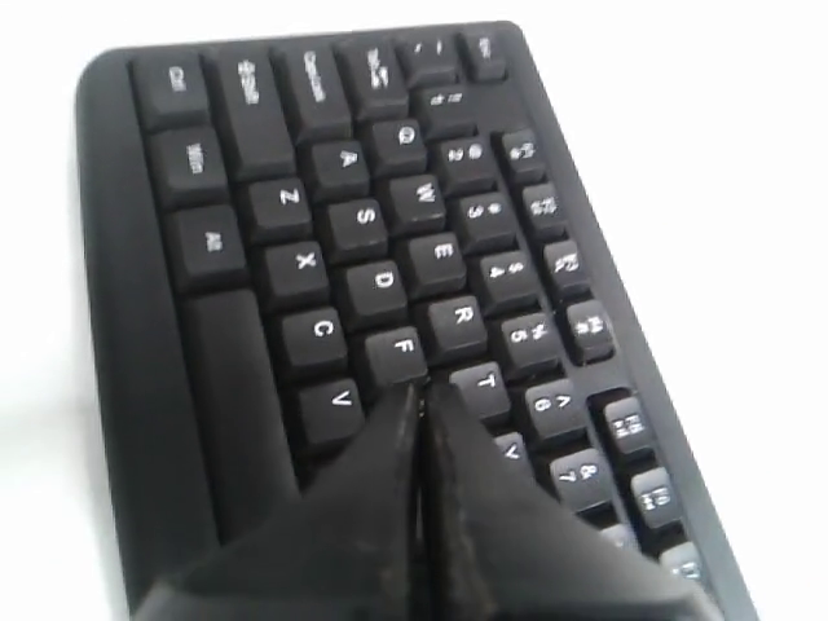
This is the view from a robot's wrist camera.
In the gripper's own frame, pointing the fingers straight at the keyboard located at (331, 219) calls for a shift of 2 centimeters left and 3 centimeters up.
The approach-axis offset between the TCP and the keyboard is 7 centimeters.
